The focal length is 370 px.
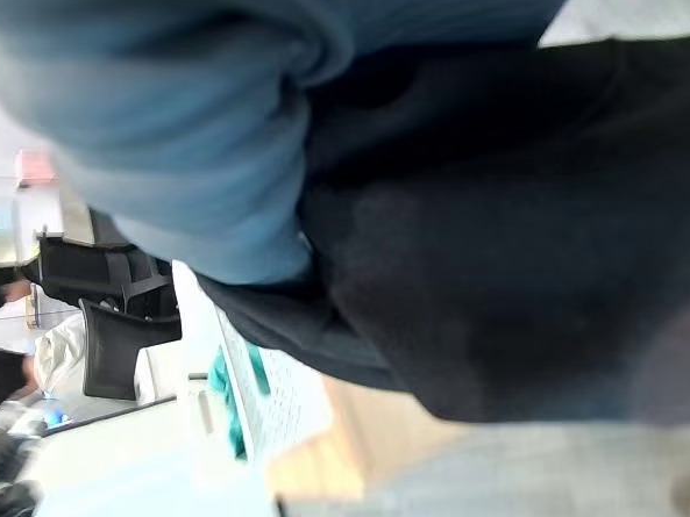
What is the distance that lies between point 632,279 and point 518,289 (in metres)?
0.019

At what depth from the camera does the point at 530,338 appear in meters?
0.079

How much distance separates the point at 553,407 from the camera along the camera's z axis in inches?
3.18

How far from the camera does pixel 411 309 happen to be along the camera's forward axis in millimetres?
84

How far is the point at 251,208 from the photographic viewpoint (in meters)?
0.072

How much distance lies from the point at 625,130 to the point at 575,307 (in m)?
0.034

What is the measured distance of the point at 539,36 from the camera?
75mm

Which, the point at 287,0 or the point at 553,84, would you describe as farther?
the point at 553,84

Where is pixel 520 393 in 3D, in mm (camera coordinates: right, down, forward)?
(38, 29, 81)

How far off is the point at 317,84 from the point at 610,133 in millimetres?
56

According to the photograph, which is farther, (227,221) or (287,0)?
(227,221)

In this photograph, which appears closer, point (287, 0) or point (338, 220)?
point (287, 0)

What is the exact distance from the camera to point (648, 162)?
7.0cm

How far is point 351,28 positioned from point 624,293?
6.9cm

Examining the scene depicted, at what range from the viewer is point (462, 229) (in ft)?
0.248

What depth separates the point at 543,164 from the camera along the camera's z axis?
0.245ft

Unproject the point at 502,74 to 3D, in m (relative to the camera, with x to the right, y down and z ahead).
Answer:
(0.030, -0.036, 0.075)

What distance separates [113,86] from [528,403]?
9.6cm

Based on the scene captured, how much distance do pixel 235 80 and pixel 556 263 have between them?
0.066 metres

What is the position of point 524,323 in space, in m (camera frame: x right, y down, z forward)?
(0.037, 0.014, 0.079)

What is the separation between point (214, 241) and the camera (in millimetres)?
76
